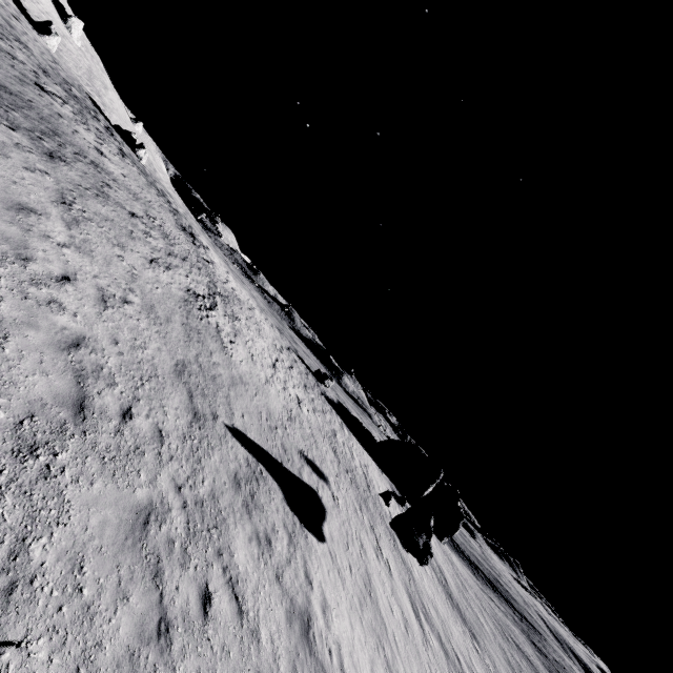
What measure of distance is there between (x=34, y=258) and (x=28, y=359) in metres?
3.20

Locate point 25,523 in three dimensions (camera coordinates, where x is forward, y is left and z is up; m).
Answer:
(4.57, 4.22, -2.54)

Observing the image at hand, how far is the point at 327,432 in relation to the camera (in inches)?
1032

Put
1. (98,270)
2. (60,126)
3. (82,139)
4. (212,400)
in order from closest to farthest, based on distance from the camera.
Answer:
(98,270), (212,400), (60,126), (82,139)

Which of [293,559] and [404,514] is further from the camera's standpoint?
[404,514]

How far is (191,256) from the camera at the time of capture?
2094 centimetres

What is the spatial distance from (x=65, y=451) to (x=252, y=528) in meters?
5.55

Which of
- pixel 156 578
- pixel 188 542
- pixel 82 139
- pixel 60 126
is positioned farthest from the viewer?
pixel 82 139

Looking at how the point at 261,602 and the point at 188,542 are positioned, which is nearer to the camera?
the point at 188,542

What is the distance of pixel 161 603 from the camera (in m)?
5.62

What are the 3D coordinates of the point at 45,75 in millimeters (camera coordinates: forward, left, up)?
(18219, 15742, 14148)

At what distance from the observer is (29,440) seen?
5.32 metres

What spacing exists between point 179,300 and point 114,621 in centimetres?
1205

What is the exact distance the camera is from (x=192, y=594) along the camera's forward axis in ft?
20.7

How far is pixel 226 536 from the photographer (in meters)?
8.22

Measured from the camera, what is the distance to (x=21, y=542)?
14.4ft

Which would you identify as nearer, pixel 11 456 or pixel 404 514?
pixel 11 456

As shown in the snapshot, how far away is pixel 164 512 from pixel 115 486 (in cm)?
123

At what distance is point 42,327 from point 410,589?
2490 cm

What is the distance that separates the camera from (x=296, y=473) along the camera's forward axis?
15.2 m

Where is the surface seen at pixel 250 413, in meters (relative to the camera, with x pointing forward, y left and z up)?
(14.66, 3.73, -3.37)

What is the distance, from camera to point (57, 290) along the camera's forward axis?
7.97 metres

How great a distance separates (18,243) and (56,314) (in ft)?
6.55
